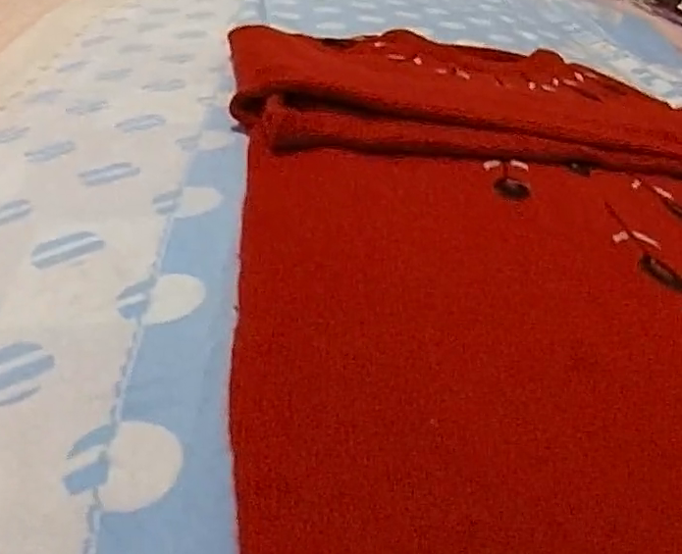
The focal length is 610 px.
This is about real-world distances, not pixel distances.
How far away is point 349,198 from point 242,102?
11.8 centimetres

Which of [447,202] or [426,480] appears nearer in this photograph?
[426,480]

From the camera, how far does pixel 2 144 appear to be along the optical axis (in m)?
0.315

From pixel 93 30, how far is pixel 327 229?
1.488 feet

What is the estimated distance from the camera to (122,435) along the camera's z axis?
145 mm

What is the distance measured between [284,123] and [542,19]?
63.0 centimetres

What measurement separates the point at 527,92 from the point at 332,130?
0.222 meters

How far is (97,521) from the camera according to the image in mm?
122

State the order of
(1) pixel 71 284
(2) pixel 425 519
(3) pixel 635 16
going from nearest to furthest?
(2) pixel 425 519, (1) pixel 71 284, (3) pixel 635 16

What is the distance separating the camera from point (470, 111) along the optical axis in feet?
1.116

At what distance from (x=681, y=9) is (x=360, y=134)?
1373 millimetres

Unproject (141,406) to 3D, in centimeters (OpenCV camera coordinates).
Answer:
(-5.5, 3.3, 15.4)

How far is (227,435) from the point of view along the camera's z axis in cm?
14.7

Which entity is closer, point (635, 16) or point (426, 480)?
point (426, 480)

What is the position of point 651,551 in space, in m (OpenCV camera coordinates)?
(0.070, 0.058, 0.111)

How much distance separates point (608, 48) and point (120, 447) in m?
0.765

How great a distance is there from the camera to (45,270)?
0.687 ft

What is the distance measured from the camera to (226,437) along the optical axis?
14.6 centimetres

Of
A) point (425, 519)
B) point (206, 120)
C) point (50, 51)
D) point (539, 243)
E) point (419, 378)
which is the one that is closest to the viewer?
point (425, 519)

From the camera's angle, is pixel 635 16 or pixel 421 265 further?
pixel 635 16

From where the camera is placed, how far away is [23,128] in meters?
0.335

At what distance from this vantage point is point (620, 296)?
0.669ft

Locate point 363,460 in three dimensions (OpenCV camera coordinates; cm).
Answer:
(0.5, 4.2, 13.2)
